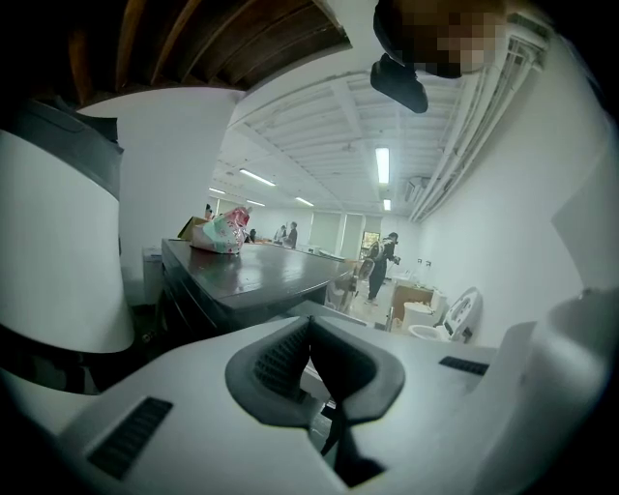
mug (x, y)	no mug in view
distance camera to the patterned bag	0.41 m
